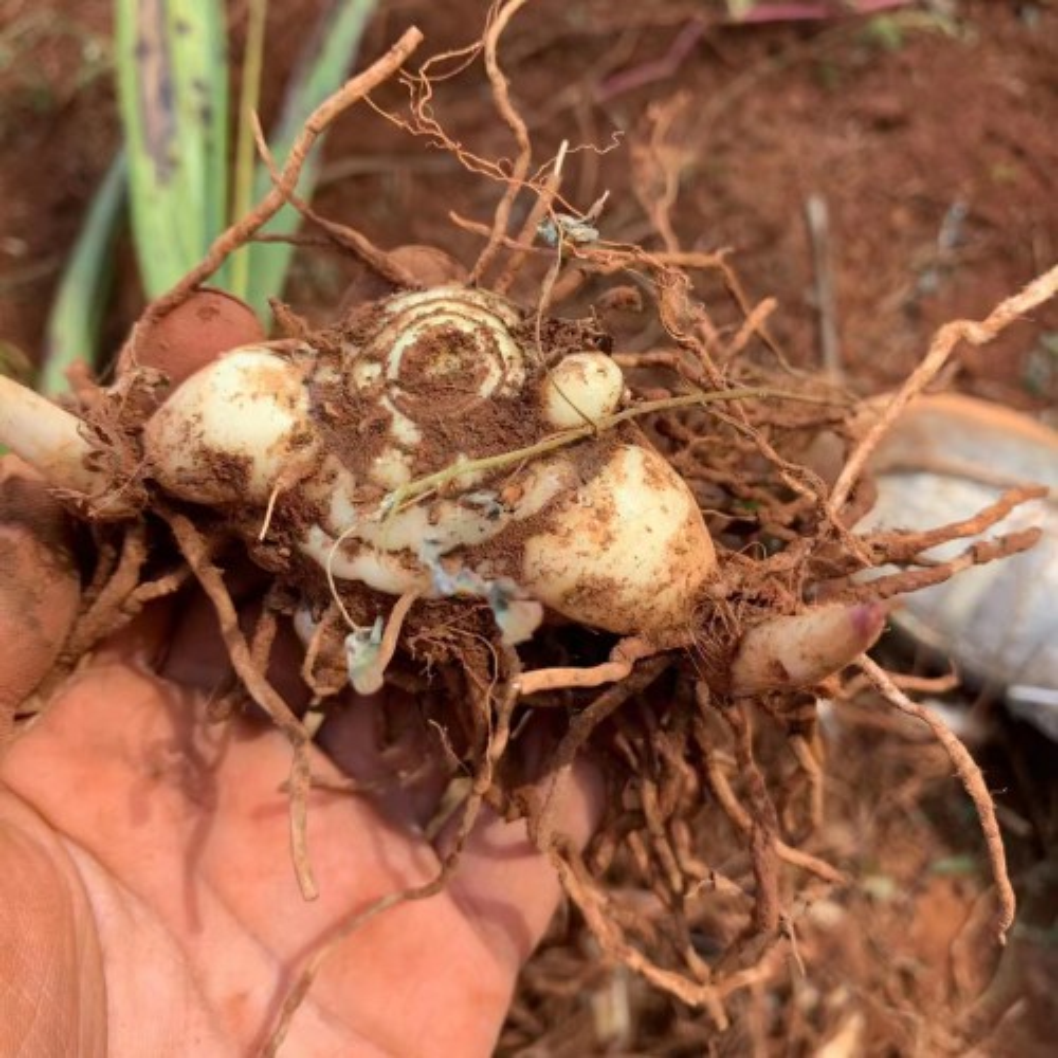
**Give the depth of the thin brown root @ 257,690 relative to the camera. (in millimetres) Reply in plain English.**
The thin brown root @ 257,690 is at a depth of 251 millimetres.

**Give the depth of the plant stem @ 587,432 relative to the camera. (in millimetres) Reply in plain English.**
The plant stem @ 587,432 is at a depth of 241 millimetres.

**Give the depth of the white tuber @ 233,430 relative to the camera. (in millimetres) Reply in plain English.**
The white tuber @ 233,430 is at a depth of 247 millimetres.

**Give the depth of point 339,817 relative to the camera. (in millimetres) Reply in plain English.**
Point 339,817 is at a depth of 281 millimetres.

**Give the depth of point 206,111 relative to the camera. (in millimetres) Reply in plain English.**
Point 206,111 is at a depth of 318 millimetres.

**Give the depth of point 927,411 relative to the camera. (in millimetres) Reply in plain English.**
Point 927,411 is at a depth of 349 millimetres.

